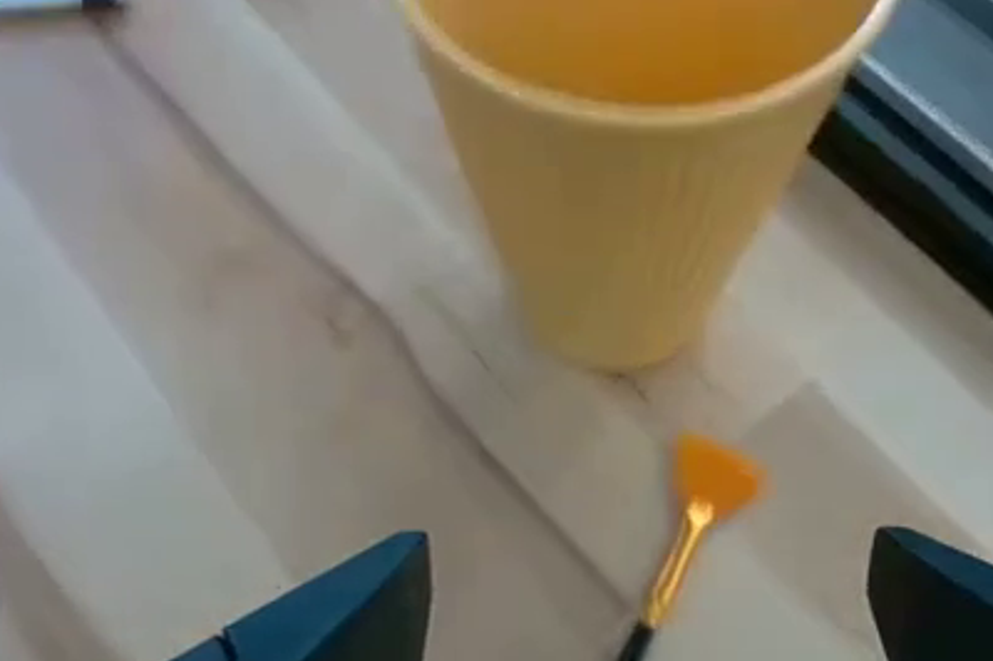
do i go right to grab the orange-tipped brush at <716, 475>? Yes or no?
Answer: yes
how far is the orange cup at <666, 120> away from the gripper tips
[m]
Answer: 0.062 metres
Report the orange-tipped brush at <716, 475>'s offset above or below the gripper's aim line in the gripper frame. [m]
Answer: 0.024 metres down
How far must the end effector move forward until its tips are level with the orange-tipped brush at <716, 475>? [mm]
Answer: 87 millimetres
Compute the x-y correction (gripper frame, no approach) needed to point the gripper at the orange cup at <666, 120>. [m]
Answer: 0.001 metres left, 0.057 metres up
